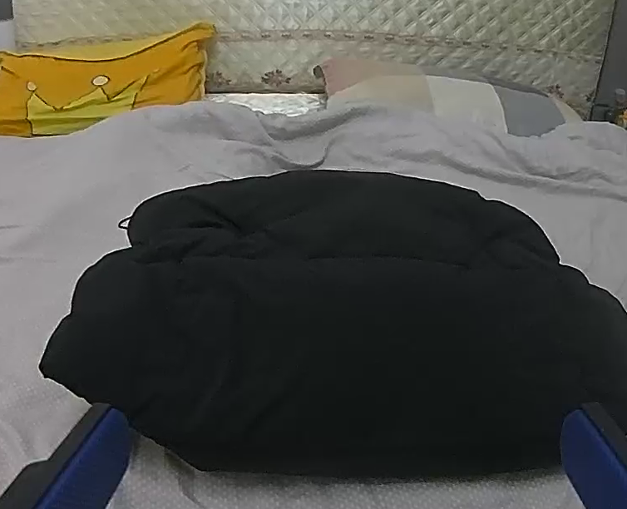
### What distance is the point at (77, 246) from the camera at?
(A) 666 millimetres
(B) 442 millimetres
A

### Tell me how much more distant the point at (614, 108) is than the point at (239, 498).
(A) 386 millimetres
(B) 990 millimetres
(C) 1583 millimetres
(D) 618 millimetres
B

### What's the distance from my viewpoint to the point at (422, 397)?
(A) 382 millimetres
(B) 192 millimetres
A

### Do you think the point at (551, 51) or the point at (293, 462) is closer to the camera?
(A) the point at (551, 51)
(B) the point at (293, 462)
B

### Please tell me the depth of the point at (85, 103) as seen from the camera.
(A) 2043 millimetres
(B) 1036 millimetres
B

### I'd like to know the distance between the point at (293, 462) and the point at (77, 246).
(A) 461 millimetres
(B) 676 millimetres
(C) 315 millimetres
A

